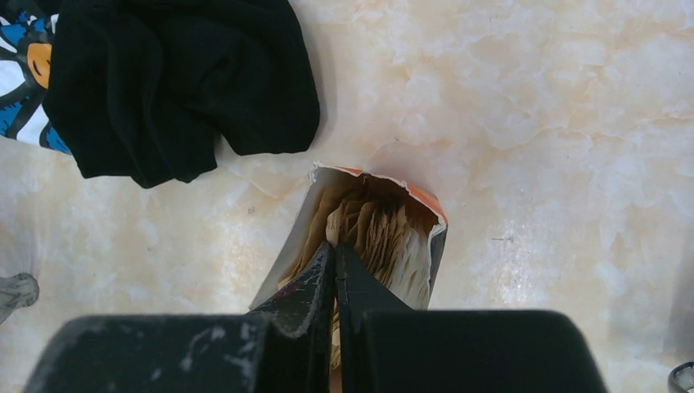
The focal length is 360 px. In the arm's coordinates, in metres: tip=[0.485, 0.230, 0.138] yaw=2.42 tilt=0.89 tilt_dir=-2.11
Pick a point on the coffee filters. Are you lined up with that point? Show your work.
Coffee filters: at (385, 232)
Where the gripper would land if it went straight down: (372, 227)
Error right in the image: about 0.019 m
Error up in the image: about 0.006 m
Image right, in the arm's axes = (cos(yaw), sin(yaw)) = (cos(2.42), sin(2.42)) = (-0.751, 0.661)
Image up, in the arm's axes = (-sin(yaw), cos(yaw)) = (-0.661, -0.751)
Move = error right * image right + error up * image up = 0.019 * (-0.751, 0.661) + 0.006 * (-0.661, -0.751) = (-0.018, 0.008) m
Goal = tip + move = (0.485, 0.230) + (-0.018, 0.008) = (0.467, 0.238) m
Distance to move = sqrt((-0.018)^2 + 0.008^2) = 0.01970 m
Lined up (within 0.02 m)? 0.01970 < 0.02, so yes
